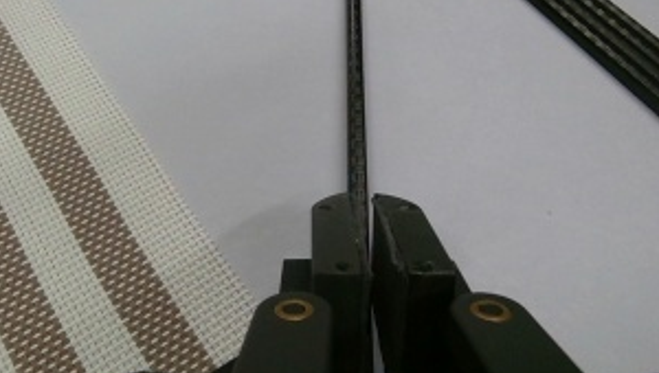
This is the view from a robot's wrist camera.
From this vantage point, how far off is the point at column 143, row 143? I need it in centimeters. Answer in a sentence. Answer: Along the camera's viewing axis, the point at column 143, row 143 is 12.5 cm out.
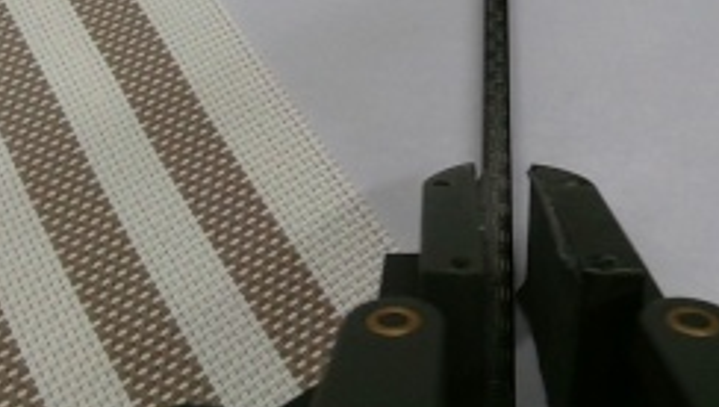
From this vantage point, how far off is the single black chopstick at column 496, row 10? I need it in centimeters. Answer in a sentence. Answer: Along the camera's viewing axis, the single black chopstick at column 496, row 10 is 12.9 cm out.
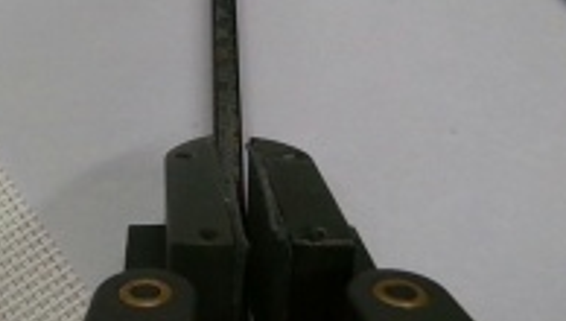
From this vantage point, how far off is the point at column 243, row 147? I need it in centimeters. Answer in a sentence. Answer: Along the camera's viewing axis, the point at column 243, row 147 is 10.5 cm out.
